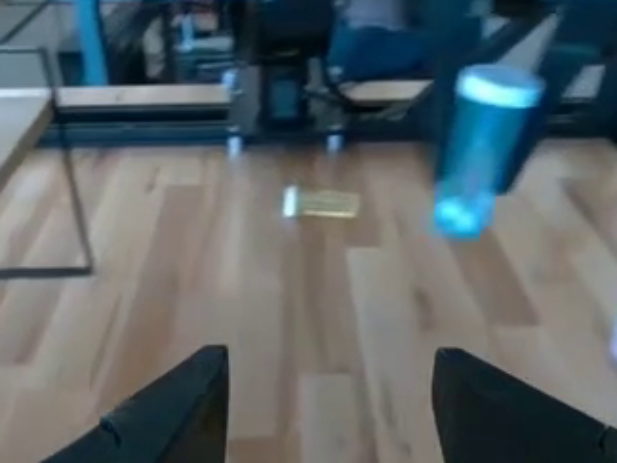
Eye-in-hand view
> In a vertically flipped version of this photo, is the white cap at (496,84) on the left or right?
Right.
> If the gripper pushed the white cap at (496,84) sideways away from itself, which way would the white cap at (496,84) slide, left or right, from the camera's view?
Right.
